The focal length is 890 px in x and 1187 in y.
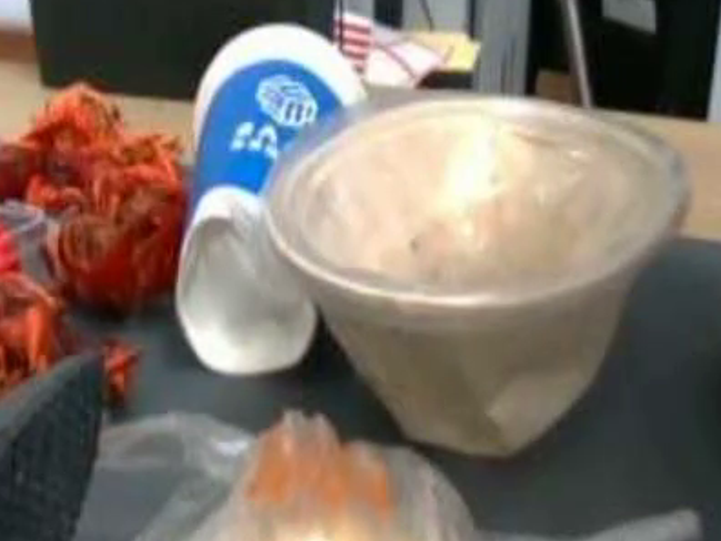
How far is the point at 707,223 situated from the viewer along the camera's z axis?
20.19 inches

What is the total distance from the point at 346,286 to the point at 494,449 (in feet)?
0.279

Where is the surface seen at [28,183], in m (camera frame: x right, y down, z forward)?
(-0.191, -0.037, 0.517)

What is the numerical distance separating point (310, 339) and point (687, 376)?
0.530 ft

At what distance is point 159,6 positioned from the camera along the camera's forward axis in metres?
0.707

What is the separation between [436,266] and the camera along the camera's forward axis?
388 millimetres

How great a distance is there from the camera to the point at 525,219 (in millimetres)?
396

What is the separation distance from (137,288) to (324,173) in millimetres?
105

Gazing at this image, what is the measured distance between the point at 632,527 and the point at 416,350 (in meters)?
0.084

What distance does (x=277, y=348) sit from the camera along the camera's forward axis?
376 mm

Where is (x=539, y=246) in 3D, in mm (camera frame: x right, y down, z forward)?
(79, -7, 385)

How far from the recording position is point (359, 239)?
37.7 centimetres

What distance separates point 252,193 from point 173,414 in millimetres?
74

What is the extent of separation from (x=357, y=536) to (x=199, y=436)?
0.496 ft

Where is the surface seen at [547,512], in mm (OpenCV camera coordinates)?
(64, 62, 297)

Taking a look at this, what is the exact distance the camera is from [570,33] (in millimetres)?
2402

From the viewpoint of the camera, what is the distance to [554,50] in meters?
2.641

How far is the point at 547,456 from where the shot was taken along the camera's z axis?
0.324m

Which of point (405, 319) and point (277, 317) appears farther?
point (277, 317)
